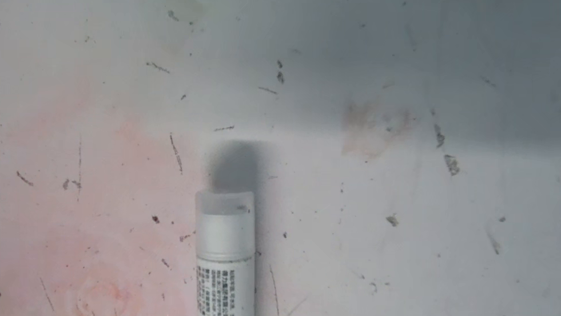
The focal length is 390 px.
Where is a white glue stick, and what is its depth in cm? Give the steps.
Position in the image: (226, 211)
Edges: (198, 313), (254, 312)
Size in the image = sqrt((254 - 198)^2 + (313 - 312)^2) = 56 px
Real size: about 2.4 cm
Depth = focal length * real size / size in the image = 390 * 2.4 / 56 = 16.7 cm
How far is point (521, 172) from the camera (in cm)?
16.1
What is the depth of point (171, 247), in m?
0.19
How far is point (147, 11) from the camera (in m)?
0.17
